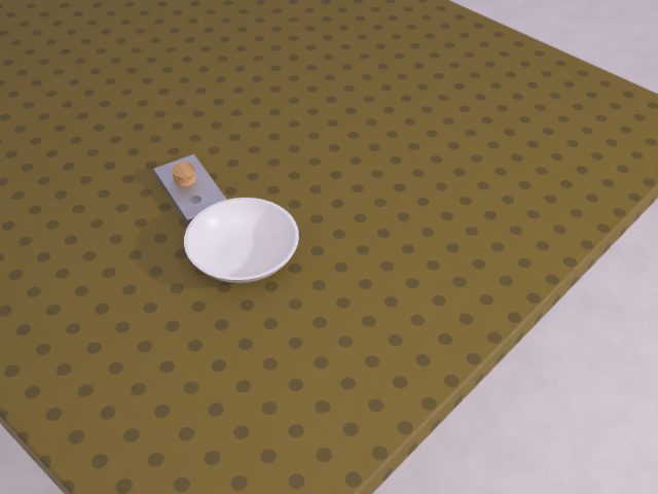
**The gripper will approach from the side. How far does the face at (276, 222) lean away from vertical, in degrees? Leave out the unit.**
40

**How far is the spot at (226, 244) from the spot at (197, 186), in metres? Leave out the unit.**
0.080

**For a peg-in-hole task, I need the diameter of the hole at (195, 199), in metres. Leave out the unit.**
0.012

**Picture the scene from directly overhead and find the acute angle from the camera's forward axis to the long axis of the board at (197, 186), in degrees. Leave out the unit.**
31

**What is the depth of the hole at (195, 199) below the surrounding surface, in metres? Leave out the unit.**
0.005

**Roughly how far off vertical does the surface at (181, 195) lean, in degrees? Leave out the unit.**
90

